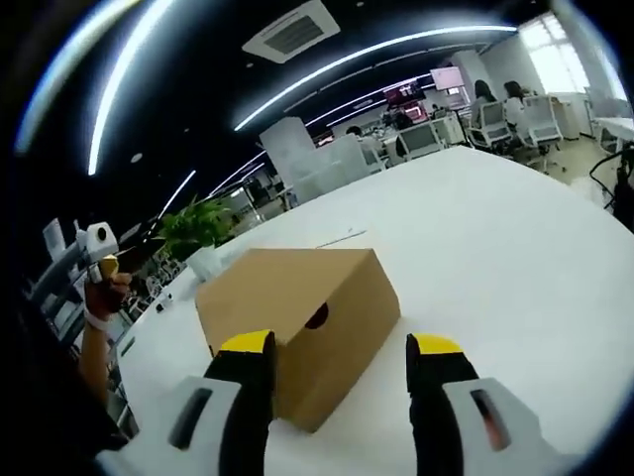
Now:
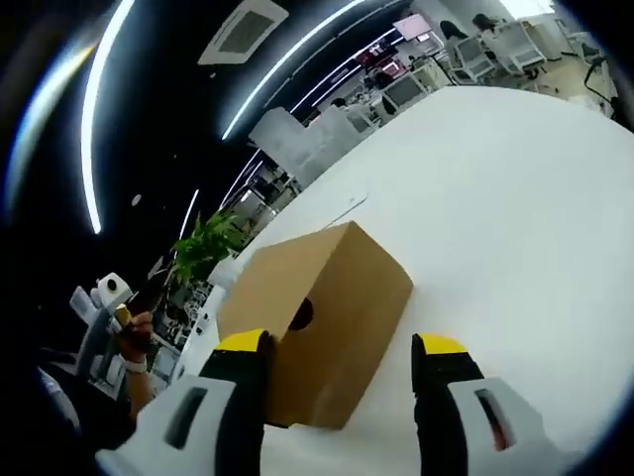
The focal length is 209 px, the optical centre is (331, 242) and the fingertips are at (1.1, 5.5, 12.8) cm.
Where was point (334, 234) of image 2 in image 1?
[351, 256]
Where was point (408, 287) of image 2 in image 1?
[397, 316]
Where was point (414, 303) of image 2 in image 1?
[399, 331]
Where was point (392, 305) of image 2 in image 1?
[383, 328]
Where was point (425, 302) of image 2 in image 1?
[409, 331]
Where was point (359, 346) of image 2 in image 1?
[350, 356]
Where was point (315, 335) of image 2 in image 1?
[312, 344]
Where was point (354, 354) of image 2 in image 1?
[341, 364]
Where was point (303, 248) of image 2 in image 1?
[313, 260]
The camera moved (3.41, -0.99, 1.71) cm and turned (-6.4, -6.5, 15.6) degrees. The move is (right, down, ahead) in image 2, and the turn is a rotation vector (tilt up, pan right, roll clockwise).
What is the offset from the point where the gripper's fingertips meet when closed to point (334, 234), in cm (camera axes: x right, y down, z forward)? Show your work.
Match in image 1: (351, 256)
Lens distortion: small
Without the rotation = (351, 256) rotated by (6.4, 6.5, -15.6) degrees = (375, 224)
Shift in x = 375 − 334 = 41 px
Pixels from centre = 375 − 331 = 44 px
Depth = (focal length × move right − pixels from centre × move ahead) / shift = (209 × 3.41 − 44 × 1.71) / 41 = (712.69 − 75.24) / 41 = 637.45 / 41 = 15.5 cm
Right of the camera = (x − centre x) × depth / focal length = (334 − 331) × 15.5 / 209 = 0.2 cm
Down from the camera = (y − centre y) × depth / focal length = (234 − 242) × 15.5 / 209 = -0.6 cm
Offset = (right, down, depth) − fingertips = (0.2, -0.6, 15.5) − (1.1, 5.5, 12.8) = (-0.9, -6.1, 2.7) cm
If I closed now, would that point be between the fingertips? no
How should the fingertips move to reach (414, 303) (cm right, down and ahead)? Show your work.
Match in image 1: (399, 331)
Lens distortion: too large to triangulate
Depth ≈ 17.1 cm
Right of the camera ≈ 7.4 cm
Down from the camera ≈ 5.6 cm
Offset = (right, down, depth) − fingertips = (7.4, 5.6, 17.1) − (1.1, 5.5, 12.8) = (6.3, 0.1, 4.3) cm
If I closed now, would that point be between the fingertips? no
